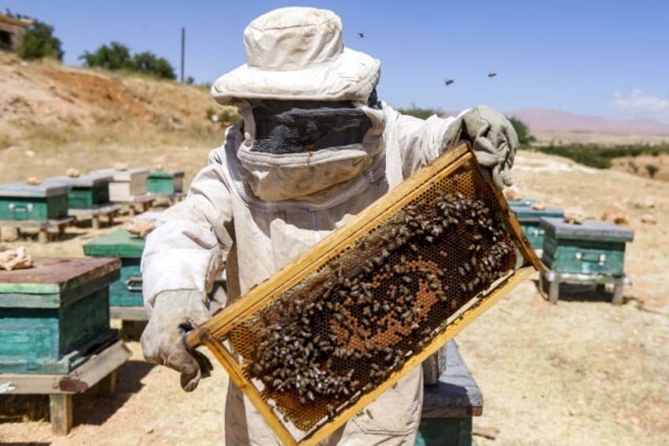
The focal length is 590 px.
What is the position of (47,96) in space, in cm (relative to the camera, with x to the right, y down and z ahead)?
(-1394, -614, 2870)

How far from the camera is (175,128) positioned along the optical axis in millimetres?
33688

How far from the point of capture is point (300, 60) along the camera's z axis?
1903 millimetres

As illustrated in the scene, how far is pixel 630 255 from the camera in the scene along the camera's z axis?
11305mm

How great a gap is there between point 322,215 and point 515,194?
30.6ft

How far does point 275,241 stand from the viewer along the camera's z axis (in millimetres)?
2146

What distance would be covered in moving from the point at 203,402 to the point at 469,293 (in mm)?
3930

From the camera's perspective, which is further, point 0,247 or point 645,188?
point 645,188

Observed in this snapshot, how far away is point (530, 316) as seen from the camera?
784cm

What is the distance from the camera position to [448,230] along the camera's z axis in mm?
2008

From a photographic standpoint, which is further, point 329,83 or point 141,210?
point 141,210

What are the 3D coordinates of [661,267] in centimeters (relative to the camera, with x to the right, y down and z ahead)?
(581, 80, 1049)

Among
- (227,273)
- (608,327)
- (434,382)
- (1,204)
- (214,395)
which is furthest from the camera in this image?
(1,204)

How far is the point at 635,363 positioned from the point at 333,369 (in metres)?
5.50

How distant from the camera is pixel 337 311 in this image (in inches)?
75.3

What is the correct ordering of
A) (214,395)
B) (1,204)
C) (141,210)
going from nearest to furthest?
(214,395) < (1,204) < (141,210)

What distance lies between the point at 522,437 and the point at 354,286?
11.7 ft

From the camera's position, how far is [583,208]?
15.2m

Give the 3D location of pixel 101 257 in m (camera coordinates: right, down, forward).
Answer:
(-2.18, 0.33, 5.53)

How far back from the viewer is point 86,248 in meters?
5.86

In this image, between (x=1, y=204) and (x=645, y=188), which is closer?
(x=1, y=204)

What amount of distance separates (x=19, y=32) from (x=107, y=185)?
39.1 m

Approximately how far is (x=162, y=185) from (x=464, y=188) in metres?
12.9
